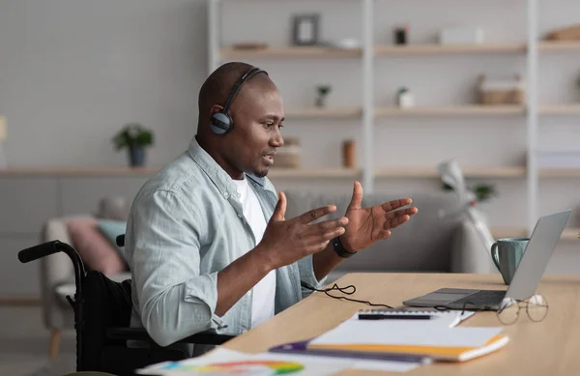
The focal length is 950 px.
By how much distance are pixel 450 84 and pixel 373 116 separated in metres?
0.59

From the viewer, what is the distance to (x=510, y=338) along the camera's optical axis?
1598 mm

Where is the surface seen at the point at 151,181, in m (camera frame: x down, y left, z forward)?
(-0.02, 0.31, 2.14)

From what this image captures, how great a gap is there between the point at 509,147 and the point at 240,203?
15.2ft

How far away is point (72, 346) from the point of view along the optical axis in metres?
5.09

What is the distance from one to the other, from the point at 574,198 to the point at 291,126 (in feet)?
6.57

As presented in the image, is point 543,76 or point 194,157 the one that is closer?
point 194,157

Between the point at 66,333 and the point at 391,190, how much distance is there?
96.0 inches

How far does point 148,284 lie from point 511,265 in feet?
2.79

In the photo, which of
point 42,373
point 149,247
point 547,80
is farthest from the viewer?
point 547,80

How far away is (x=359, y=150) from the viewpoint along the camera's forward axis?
6684mm

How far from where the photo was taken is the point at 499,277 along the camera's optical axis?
243 cm

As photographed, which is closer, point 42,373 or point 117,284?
point 117,284

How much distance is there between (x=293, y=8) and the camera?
6.67 m

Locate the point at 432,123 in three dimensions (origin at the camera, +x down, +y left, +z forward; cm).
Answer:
(-45, -99, 659)

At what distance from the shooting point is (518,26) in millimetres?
6488

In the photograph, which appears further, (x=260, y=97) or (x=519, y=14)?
(x=519, y=14)

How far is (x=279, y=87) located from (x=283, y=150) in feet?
1.83

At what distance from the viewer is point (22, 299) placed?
6.44 m

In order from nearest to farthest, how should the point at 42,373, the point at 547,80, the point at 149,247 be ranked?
1. the point at 149,247
2. the point at 42,373
3. the point at 547,80

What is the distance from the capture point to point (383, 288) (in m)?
2.27

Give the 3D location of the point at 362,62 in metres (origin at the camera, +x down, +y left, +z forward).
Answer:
(-0.87, -0.50, 6.62)

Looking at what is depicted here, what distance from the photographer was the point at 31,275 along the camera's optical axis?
21.1ft
